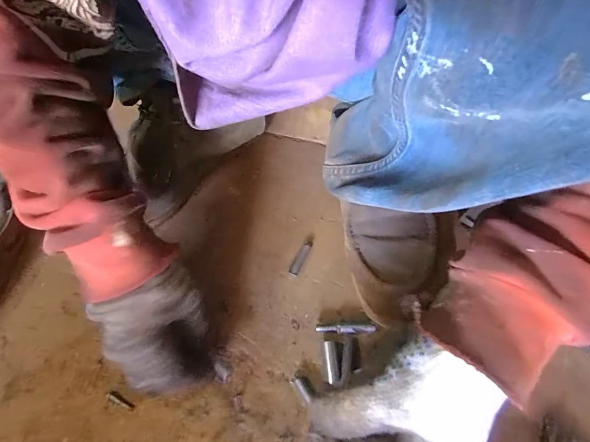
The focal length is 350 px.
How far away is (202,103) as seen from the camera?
0.22m

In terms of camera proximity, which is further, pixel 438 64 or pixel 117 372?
pixel 117 372

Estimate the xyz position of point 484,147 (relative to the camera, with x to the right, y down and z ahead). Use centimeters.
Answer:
(8.2, -3.2, 15.6)

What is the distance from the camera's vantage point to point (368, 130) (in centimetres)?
32.2

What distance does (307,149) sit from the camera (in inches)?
19.45

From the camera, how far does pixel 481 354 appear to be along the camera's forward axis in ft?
0.68

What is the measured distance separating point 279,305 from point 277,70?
27.7cm

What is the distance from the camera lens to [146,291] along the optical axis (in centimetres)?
26.7

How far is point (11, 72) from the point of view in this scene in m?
0.20

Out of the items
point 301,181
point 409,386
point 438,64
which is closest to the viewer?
point 438,64

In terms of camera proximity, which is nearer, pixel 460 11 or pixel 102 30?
pixel 460 11

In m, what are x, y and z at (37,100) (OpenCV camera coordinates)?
(-0.165, -0.077, 0.211)

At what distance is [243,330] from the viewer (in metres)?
0.37

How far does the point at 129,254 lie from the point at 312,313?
203 millimetres

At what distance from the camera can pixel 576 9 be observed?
0.259ft

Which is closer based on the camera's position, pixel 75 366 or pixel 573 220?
pixel 573 220

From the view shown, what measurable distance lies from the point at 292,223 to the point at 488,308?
0.836 ft

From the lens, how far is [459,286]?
0.25 meters

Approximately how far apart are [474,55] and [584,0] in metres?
0.04

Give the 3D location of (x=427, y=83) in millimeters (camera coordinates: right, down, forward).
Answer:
(51, -53, 138)

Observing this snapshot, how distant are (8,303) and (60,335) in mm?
74

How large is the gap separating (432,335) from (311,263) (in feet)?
0.64

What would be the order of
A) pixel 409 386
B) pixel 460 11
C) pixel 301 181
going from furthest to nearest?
pixel 301 181 → pixel 409 386 → pixel 460 11
